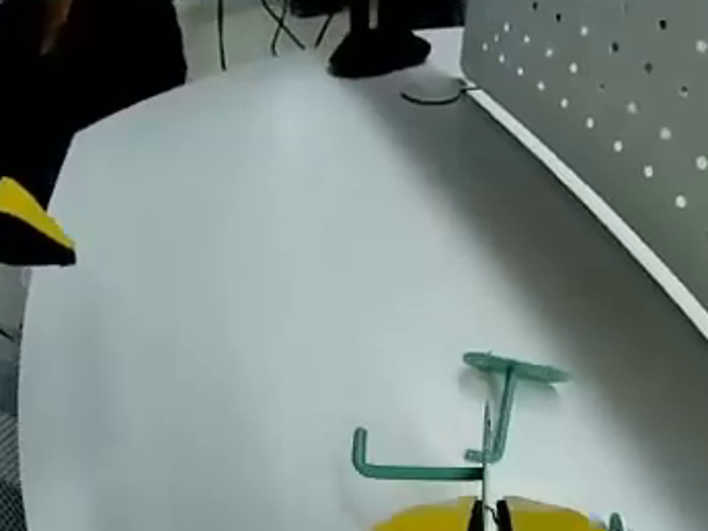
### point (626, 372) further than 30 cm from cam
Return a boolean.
False

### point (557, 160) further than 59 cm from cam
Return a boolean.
False

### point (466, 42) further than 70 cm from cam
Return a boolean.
False

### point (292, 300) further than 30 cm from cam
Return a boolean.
False

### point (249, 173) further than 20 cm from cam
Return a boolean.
True

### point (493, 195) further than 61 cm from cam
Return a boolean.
False

